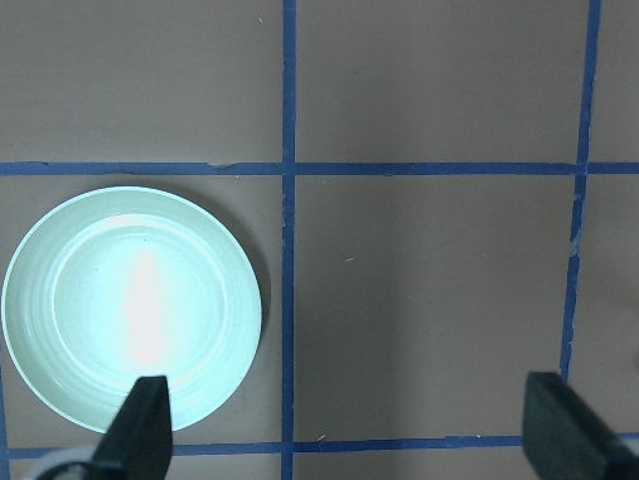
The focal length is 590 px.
Find the distance between the spot at (193, 144) and the camera.

about 46.0 cm

How far is it from the spot at (193, 144) over to the spot at (372, 387)?

about 25.1 cm

Could you estimate how far the spot at (74, 9) is from the camera?

about 43.7 cm

From this vantage point, how far off is the spot at (372, 387)?

about 50.4 cm

